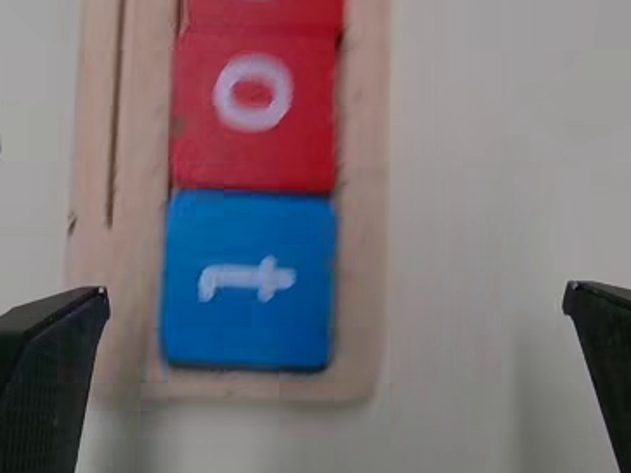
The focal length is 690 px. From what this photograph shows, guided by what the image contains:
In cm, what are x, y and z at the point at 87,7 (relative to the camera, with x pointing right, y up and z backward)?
(-5.4, 5.5, -16.0)

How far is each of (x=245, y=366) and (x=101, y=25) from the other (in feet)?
0.286

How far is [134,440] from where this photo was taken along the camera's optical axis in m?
0.150

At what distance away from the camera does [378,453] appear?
6.21 inches

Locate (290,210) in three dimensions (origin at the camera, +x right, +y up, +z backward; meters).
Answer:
(-0.005, 0.005, -0.140)

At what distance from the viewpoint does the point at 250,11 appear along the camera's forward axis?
5.92 inches

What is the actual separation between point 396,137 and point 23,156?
0.288ft

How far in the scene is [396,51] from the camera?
0.552ft

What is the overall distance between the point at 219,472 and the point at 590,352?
0.088 m

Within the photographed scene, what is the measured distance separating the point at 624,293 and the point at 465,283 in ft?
0.227

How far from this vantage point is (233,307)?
0.450ft

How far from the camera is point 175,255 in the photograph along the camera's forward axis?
0.137 metres

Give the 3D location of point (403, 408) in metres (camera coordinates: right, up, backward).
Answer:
(0.020, -0.040, -0.159)

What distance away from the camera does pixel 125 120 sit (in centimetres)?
15.6

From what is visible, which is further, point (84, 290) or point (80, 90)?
point (80, 90)

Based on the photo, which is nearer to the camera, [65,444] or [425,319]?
[65,444]

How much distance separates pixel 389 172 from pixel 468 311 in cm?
3.8

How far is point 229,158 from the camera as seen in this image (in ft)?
0.465

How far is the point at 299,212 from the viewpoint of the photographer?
140 millimetres

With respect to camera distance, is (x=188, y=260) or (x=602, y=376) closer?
(x=602, y=376)
